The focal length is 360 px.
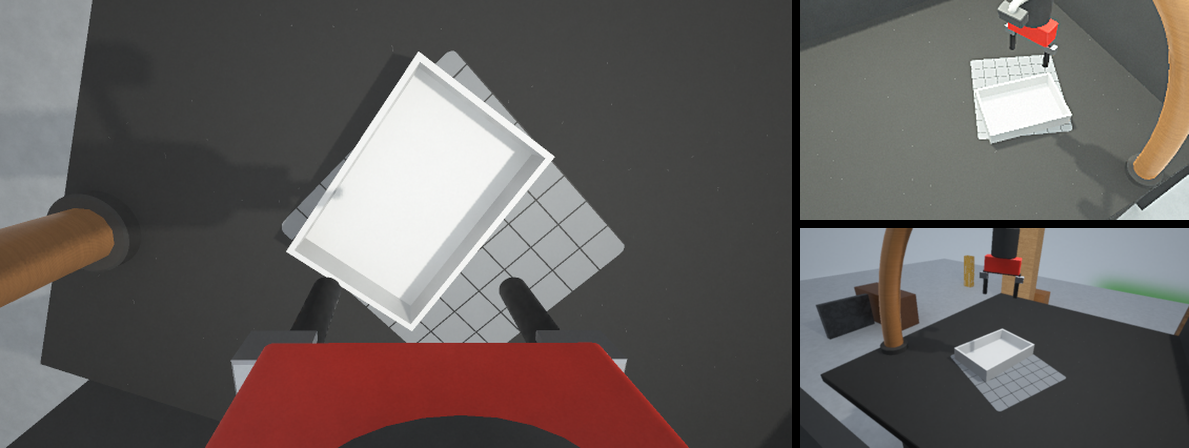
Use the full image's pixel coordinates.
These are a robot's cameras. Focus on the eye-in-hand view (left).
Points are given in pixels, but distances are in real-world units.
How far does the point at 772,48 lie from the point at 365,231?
445mm

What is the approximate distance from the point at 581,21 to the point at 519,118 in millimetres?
105

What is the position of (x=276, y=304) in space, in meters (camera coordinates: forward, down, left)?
(0.439, 0.097, 0.144)

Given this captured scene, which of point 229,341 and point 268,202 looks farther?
point 229,341

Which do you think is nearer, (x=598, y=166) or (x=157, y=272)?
(x=598, y=166)

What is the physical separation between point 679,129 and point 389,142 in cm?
30.1

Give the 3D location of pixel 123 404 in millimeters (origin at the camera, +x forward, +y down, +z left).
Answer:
(598, 292, 438)

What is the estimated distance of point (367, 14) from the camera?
1.129 ft

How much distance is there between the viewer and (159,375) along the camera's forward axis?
1.559 ft

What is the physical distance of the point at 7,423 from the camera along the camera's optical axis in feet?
4.797

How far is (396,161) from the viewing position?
0.380 m

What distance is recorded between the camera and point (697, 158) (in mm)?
370

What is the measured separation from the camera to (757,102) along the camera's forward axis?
1.154 feet

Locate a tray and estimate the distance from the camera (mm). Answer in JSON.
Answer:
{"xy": [419, 195], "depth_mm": 389}

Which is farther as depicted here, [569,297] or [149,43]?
[569,297]

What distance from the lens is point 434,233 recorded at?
40.1 centimetres

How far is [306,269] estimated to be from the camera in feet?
1.393

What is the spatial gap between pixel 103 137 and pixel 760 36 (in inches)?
26.41
